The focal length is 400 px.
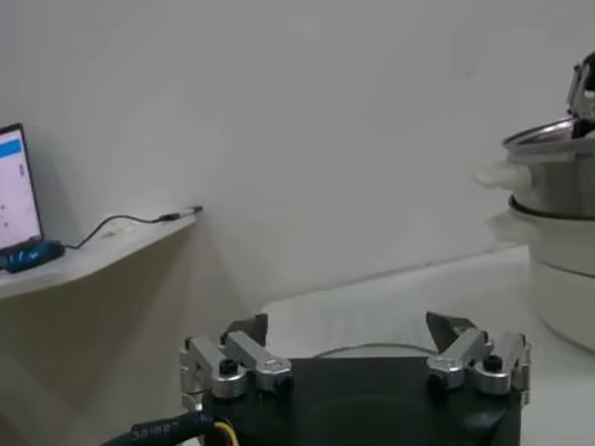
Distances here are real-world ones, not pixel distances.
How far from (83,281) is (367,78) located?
28.87 inches

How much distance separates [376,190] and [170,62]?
1.494 feet

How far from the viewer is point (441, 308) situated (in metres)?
0.567

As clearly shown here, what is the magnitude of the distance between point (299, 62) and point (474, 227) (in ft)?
1.444

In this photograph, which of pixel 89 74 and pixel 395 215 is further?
pixel 89 74

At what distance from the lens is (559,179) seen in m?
0.347

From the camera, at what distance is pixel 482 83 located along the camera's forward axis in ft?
2.185

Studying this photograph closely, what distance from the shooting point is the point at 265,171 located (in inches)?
30.43

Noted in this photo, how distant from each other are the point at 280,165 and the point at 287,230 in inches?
5.03

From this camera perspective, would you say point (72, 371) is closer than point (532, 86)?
No

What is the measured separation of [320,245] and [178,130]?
1.161 feet

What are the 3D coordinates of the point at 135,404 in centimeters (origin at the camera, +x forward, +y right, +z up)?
(94.5, -37.5, -42.0)

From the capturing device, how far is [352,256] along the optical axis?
30.51 inches

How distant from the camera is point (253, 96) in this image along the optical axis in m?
0.748

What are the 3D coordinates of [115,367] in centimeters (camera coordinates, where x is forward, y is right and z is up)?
(93.2, -41.2, -33.0)

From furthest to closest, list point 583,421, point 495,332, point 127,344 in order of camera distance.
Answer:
1. point 127,344
2. point 495,332
3. point 583,421

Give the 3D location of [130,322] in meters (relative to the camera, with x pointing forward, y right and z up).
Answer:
(0.900, -0.366, -0.220)

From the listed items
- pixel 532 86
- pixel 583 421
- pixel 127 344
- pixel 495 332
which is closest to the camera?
pixel 583 421

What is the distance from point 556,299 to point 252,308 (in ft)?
1.910

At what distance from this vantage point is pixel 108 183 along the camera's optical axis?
0.844 metres

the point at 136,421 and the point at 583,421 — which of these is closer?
the point at 583,421

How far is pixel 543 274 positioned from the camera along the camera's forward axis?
41.0cm

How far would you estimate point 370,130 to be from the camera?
71.9 cm
